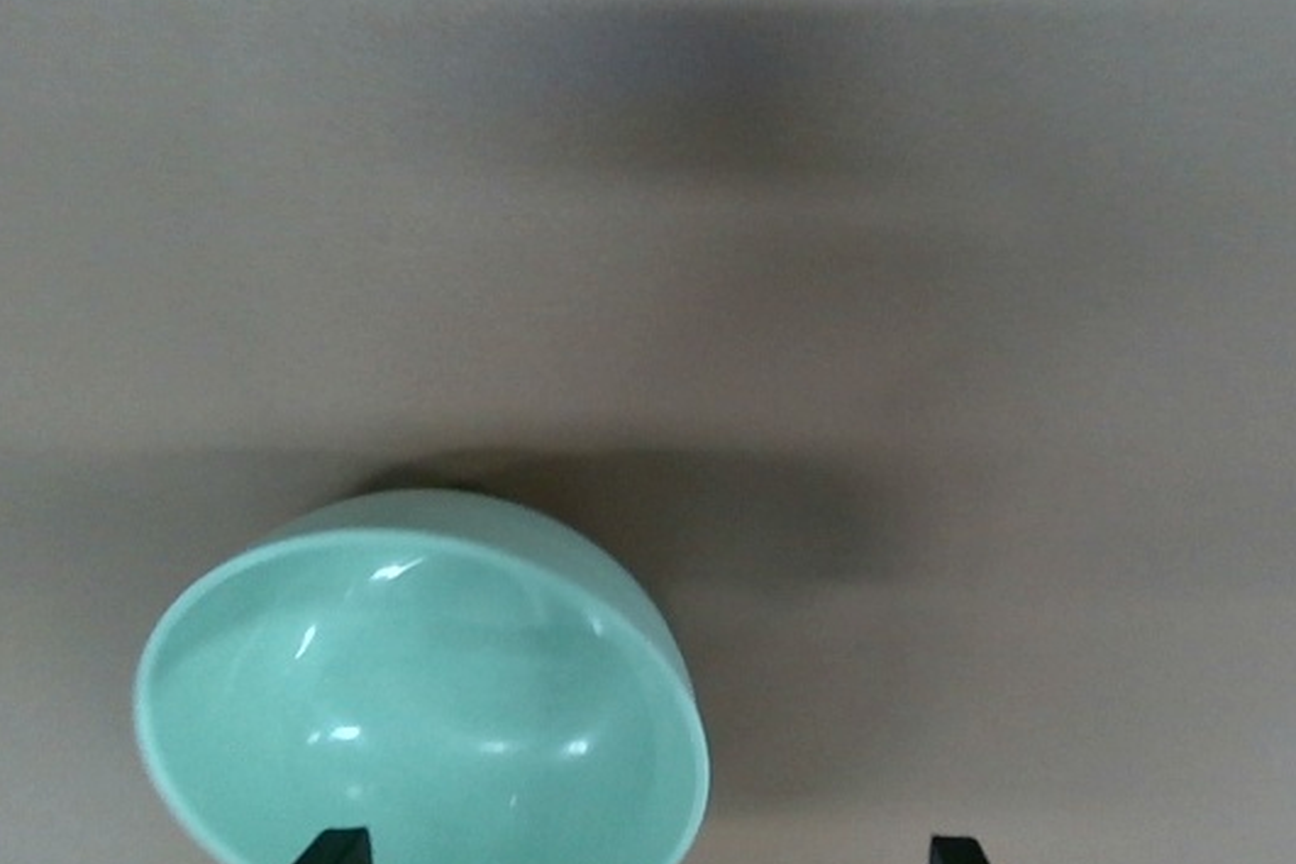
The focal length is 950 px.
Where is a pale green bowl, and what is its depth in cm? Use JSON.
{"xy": [430, 667], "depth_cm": 26.9}
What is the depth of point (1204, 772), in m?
0.30
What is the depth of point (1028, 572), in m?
0.26
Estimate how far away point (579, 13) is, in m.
0.19
